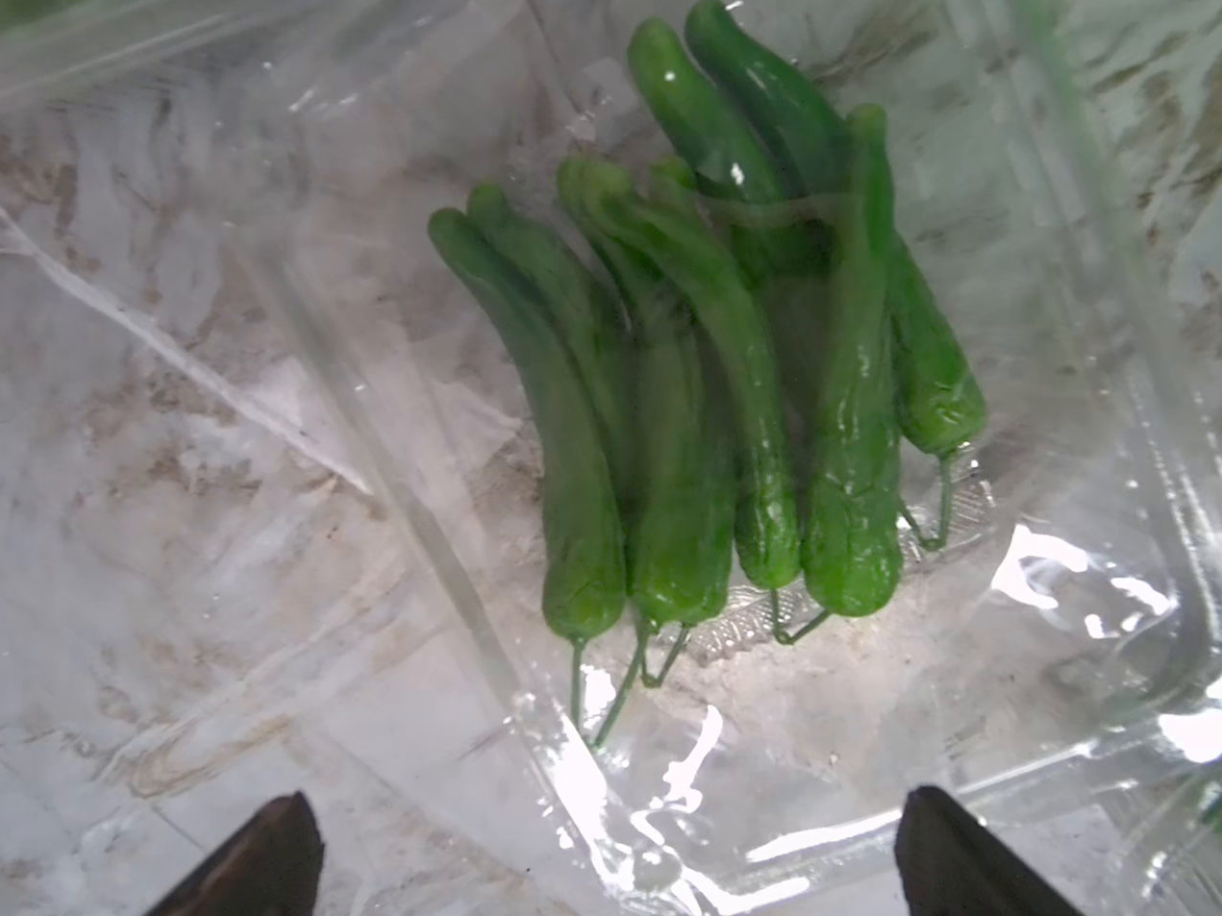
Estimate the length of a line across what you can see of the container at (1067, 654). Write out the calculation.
Physical size ≈ 20.0 cm
Edge pixels: (377, 493), (1119, 218)
Size in pixels = √((1119 − 377)² + (493 − 218)²) = 791 px
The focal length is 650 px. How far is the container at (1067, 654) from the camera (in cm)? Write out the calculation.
Distance = focal length × physical size / size in pixels = 650 × 20.0 / 791 = 16.4 cm
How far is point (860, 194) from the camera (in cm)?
12.8
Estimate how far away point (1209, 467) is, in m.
0.156
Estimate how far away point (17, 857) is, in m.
0.249
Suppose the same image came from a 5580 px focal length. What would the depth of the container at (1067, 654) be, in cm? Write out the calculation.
Distance = focal length × physical size / size in pixels = 5580 × 20.0 / 791 = 141.1 cm
